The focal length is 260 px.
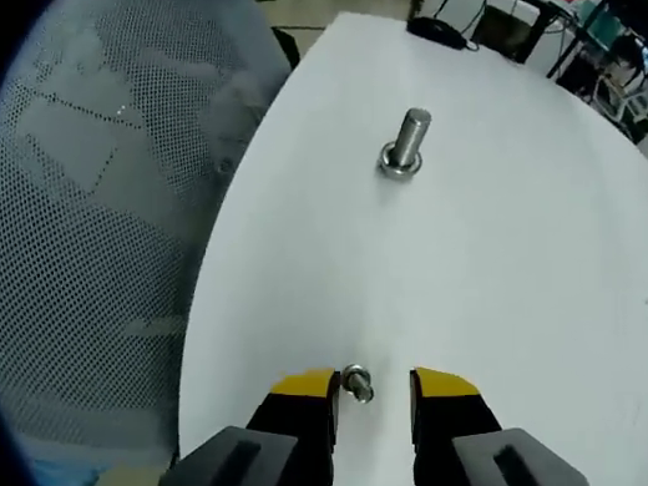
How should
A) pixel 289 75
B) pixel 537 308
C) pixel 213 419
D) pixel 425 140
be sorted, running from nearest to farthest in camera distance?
1. pixel 213 419
2. pixel 537 308
3. pixel 425 140
4. pixel 289 75

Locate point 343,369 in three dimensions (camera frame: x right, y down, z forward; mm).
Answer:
(12, 89, 170)

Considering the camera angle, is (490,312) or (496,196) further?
(496,196)

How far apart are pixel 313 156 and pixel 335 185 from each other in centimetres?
3.9

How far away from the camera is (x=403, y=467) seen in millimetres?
138

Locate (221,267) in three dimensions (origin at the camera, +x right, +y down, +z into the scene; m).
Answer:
(-0.083, 0.018, 0.200)

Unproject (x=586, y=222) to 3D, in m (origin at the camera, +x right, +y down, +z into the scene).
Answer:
(0.329, -0.033, 0.208)

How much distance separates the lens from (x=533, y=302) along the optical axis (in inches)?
7.07

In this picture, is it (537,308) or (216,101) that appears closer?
(537,308)

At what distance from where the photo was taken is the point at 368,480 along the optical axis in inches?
5.35

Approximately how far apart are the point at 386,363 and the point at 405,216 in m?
0.119

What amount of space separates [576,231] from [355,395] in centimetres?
30.6

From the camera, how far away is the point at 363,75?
28.8 cm

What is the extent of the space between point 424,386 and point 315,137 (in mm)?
231

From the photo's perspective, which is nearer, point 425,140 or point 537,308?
point 537,308

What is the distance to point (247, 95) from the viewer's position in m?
0.263

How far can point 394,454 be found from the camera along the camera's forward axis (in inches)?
5.66

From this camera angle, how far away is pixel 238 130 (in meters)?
0.263

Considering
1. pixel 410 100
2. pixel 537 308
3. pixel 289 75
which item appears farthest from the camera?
pixel 289 75

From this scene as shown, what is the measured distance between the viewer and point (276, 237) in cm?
20.8

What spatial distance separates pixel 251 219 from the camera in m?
0.214

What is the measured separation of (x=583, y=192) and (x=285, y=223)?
0.389 meters

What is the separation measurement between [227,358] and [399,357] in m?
0.128
